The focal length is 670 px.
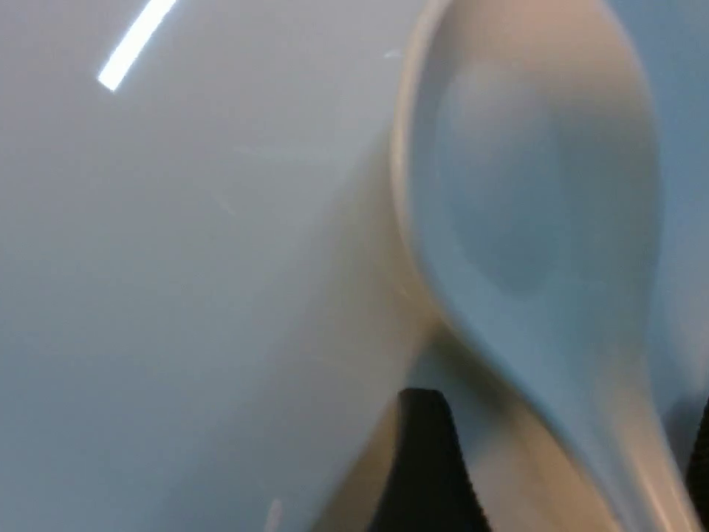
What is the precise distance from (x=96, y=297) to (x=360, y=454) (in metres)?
0.050

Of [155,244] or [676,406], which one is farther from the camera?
[676,406]

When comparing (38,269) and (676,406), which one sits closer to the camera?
(38,269)

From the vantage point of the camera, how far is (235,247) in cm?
10.5

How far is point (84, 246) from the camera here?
0.101 meters

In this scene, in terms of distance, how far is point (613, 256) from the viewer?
12.2 cm

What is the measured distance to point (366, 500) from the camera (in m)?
0.114

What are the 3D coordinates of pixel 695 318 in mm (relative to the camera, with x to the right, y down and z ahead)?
(59, 9, 121)

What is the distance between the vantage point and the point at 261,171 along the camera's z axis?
10.4 cm

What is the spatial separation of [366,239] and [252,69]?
0.032 m

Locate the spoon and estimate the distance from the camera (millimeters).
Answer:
(533,185), 121 millimeters

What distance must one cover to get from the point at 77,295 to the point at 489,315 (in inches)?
2.70

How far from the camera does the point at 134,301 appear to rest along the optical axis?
0.103m

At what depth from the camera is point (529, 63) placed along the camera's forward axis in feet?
0.390

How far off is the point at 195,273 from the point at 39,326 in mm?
26

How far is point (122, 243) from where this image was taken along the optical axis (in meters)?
0.102

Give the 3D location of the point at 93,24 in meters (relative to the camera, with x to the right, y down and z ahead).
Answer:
(-0.039, -0.036, 0.098)
